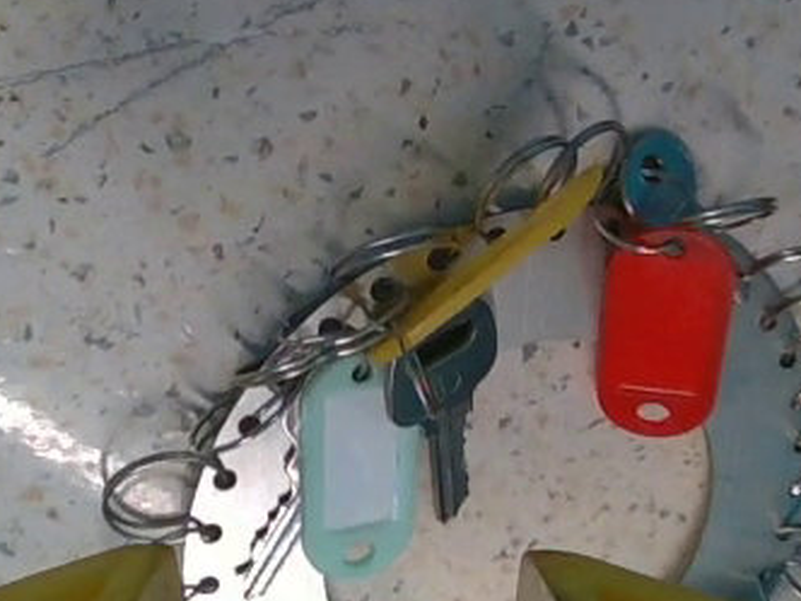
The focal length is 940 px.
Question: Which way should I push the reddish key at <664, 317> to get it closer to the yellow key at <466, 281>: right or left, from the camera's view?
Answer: left

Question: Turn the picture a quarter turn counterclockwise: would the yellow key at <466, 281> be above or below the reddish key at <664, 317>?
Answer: below

